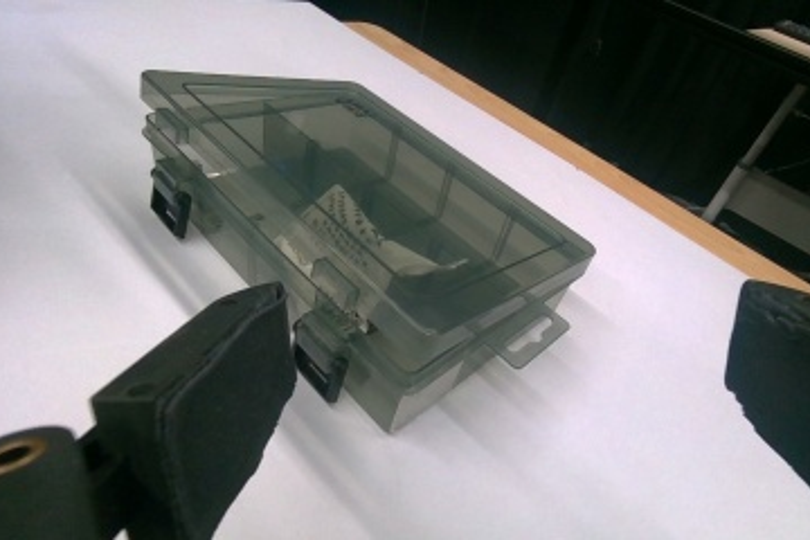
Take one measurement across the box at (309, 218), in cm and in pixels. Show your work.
True size ≈ 20.2 cm
Edges: (154, 111), (522, 365)
Apparent size = √((522 - 154)² + (365 - 111)²) = 447 px
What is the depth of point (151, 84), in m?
0.23
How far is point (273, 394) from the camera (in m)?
0.08
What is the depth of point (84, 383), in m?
0.17
